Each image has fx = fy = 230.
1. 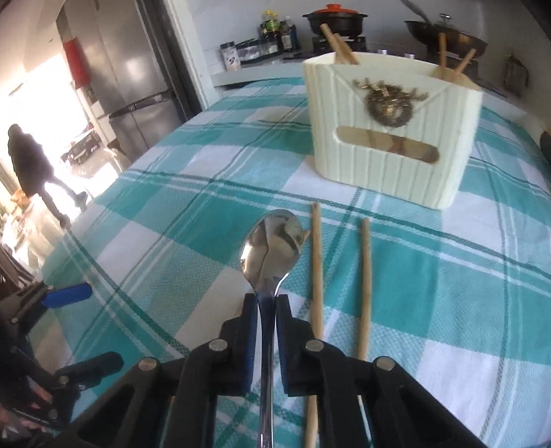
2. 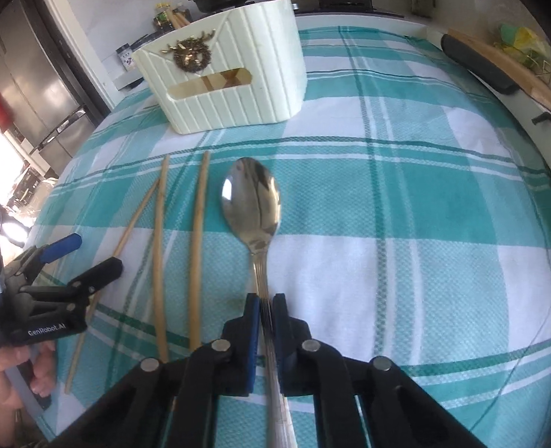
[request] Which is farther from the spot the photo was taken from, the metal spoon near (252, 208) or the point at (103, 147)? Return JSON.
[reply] {"answer": "point at (103, 147)"}
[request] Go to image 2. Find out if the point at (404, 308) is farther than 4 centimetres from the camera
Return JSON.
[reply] {"answer": true}
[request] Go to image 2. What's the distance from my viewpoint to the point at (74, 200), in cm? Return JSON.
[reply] {"answer_cm": 25.7}
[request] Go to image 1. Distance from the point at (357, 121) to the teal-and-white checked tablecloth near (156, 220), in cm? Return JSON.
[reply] {"answer_cm": 24.1}
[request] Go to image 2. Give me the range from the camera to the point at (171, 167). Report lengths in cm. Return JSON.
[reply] {"answer_cm": 21.5}
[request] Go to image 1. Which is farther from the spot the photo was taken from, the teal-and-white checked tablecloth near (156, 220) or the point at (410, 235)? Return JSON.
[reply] {"answer": "teal-and-white checked tablecloth near (156, 220)"}
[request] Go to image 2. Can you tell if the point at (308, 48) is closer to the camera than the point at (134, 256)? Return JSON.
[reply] {"answer": false}
